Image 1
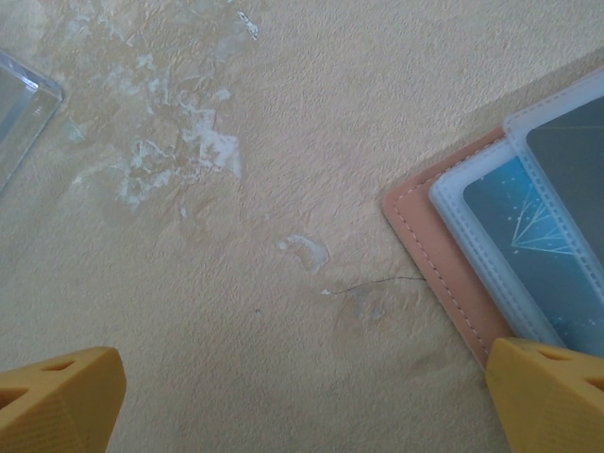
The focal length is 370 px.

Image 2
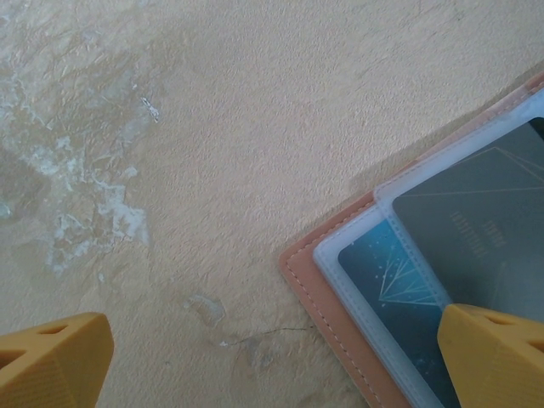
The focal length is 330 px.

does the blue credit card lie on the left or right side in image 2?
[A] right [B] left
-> [A]
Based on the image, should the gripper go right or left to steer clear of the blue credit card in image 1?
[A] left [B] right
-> [A]
